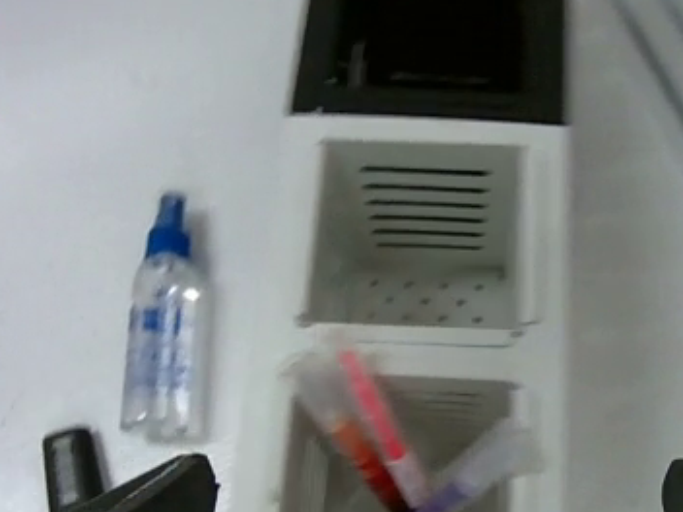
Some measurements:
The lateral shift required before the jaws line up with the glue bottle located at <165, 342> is 0.133 m to the left.
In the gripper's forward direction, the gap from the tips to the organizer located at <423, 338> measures 0.092 m.
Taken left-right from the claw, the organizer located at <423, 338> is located 0.004 m to the left.
